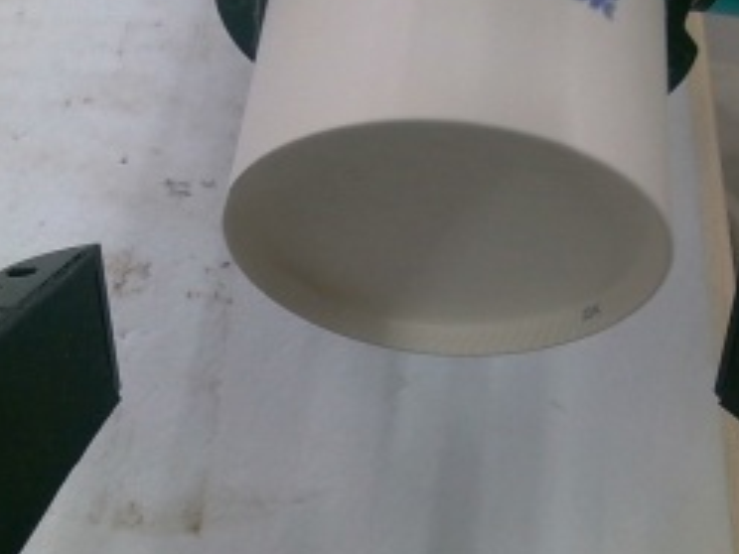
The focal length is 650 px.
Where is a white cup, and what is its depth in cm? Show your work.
Pixel: (448, 218)
Endpoints: (242, 129), (663, 129)
Size in pixels = 663 - 242 = 421 px
Actual size ~ 4.7 cm
Depth = focal length * actual size / size in pixels = 650 * 4.7 / 421 = 7.3 cm
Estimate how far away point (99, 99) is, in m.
0.214
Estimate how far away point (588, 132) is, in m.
0.063
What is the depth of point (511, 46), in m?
0.064
